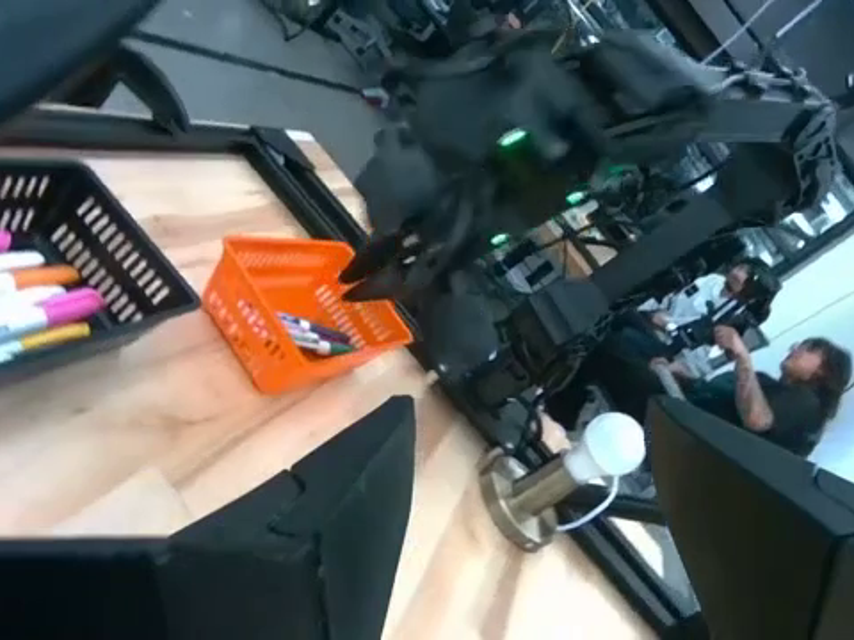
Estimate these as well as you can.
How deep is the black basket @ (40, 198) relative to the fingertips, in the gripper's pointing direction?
Around 0.233 meters
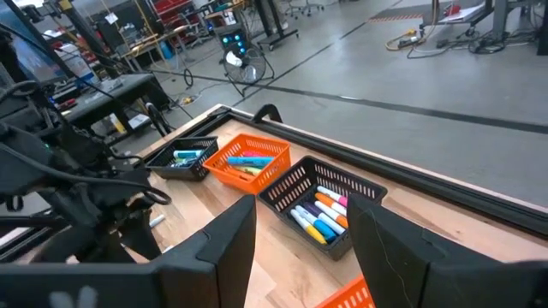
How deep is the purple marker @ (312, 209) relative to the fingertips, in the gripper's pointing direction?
Around 0.267 meters
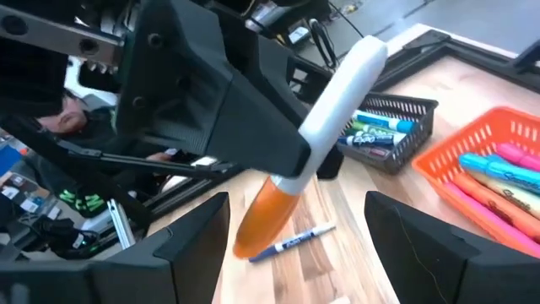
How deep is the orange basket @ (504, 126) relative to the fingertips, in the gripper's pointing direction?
Around 0.184 meters
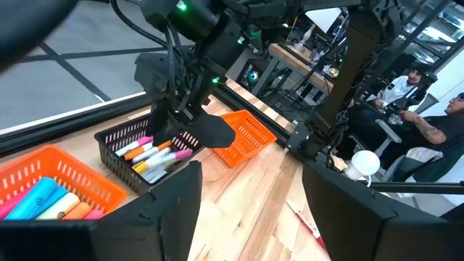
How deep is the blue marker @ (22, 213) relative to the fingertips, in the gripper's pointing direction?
Around 0.093 meters
